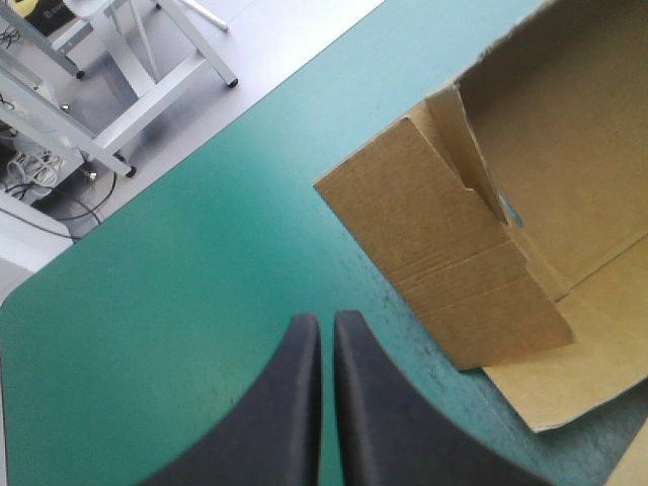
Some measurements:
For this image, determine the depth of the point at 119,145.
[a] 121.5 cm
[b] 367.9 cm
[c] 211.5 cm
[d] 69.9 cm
c
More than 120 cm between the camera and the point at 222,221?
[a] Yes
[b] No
b
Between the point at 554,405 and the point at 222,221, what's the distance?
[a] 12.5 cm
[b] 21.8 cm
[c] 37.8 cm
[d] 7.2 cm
c
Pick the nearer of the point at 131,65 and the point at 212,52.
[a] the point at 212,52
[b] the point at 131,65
a
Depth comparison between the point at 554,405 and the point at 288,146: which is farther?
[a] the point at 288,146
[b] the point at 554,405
a
